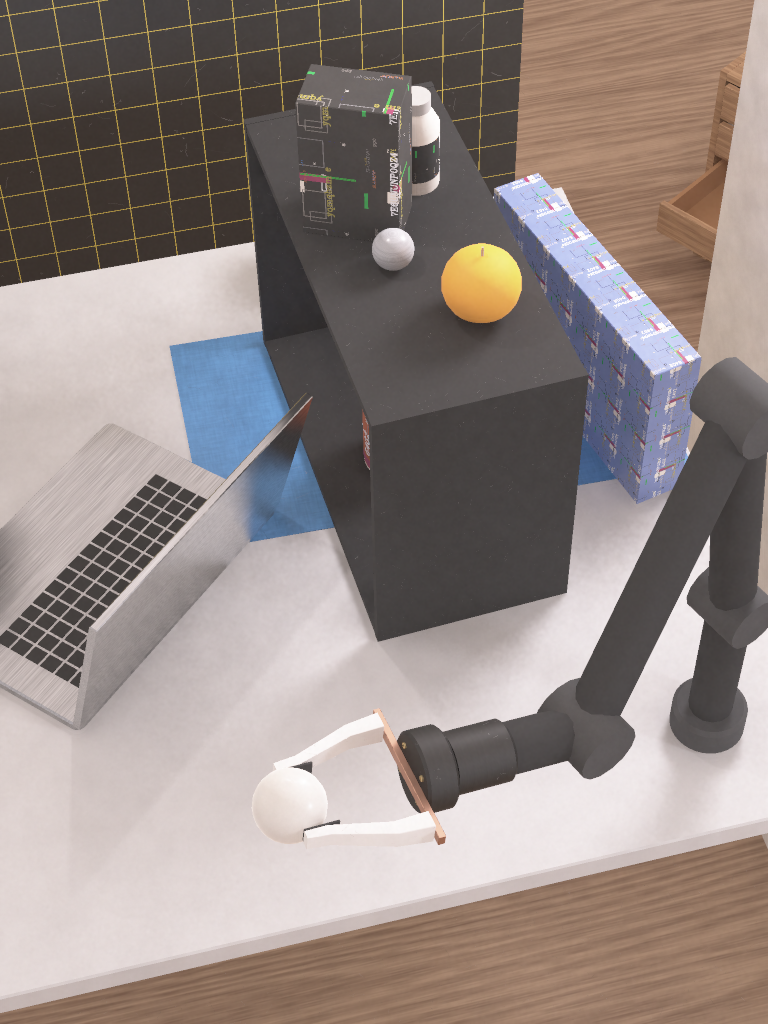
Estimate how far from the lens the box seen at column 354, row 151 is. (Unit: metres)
Approximately 1.69 metres.

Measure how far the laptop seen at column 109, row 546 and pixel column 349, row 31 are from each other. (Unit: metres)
Approximately 0.79 metres.

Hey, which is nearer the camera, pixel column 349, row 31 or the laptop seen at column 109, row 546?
The laptop seen at column 109, row 546.

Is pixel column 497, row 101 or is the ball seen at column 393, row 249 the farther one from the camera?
Pixel column 497, row 101.

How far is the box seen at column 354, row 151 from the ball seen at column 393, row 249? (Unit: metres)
Approximately 0.10 metres.

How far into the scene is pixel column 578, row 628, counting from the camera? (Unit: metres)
Approximately 1.87 metres.

